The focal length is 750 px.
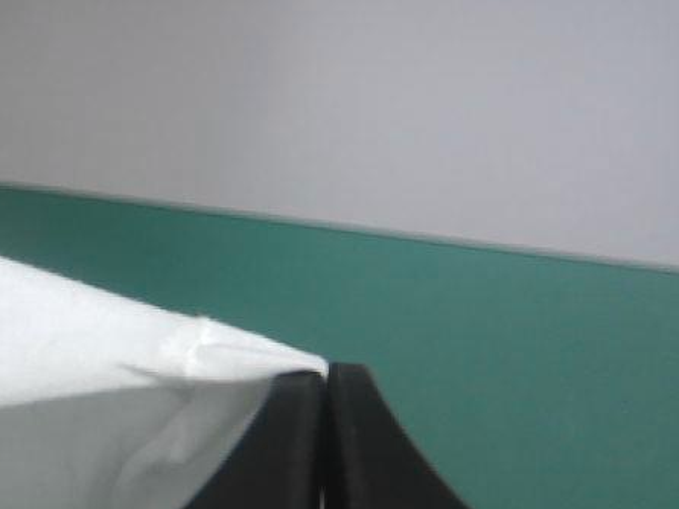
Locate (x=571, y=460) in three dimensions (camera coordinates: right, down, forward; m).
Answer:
(0.148, 0.131, 0.495)

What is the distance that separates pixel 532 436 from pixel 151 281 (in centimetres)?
28.2

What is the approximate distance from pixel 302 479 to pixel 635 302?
0.529m

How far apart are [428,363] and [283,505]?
0.454 m

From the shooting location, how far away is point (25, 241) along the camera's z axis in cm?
55.3

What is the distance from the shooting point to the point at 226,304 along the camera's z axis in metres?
0.537

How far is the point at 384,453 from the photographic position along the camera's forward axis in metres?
0.092

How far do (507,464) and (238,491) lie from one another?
43.8 centimetres

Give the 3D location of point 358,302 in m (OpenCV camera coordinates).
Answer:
(0.014, 0.035, 0.548)

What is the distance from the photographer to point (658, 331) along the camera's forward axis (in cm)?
55.5

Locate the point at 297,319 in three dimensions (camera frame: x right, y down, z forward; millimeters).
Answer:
(-30, 46, 536)

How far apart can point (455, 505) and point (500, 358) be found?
466mm

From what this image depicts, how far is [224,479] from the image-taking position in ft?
0.275

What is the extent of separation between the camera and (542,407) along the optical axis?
0.515 metres

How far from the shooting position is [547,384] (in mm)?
525

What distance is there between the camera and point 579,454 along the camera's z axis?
0.498 m

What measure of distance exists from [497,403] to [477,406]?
0.54 inches

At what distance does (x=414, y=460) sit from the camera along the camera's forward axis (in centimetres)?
8.8
